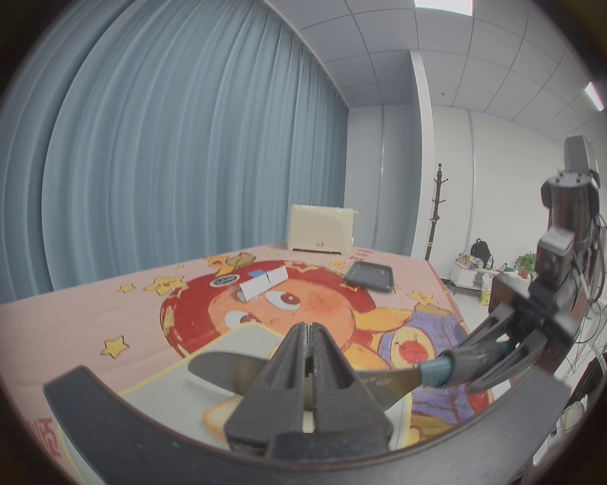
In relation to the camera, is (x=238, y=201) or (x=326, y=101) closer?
(x=238, y=201)

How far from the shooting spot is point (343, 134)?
2356 mm

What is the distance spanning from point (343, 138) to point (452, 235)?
226.2 cm

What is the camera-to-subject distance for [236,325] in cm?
18.5

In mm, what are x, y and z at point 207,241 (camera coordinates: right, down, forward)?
(-559, -9, 888)

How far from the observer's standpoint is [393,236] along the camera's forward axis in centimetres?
247.9

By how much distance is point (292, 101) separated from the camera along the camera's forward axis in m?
1.22

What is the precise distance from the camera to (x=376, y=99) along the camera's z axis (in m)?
2.04

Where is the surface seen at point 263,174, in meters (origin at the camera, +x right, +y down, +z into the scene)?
(-0.296, -0.520, 1.183)

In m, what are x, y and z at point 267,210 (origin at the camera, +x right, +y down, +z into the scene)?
(-0.280, -0.261, 1.310)

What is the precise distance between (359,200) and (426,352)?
2.81m

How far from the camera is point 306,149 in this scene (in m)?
1.58

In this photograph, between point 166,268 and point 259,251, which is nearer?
point 166,268

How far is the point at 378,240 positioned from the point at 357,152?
5.112 ft

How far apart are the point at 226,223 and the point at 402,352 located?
108.5cm

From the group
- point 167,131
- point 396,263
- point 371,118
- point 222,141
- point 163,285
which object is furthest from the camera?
point 371,118

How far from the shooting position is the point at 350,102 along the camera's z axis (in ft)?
7.39

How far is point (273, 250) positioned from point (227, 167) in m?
0.73

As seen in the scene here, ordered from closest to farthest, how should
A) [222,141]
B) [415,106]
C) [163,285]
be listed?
1. [163,285]
2. [222,141]
3. [415,106]

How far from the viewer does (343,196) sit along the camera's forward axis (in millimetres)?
2771

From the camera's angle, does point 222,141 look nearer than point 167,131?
No

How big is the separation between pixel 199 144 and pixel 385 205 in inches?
102.32

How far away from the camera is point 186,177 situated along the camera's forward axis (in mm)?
714
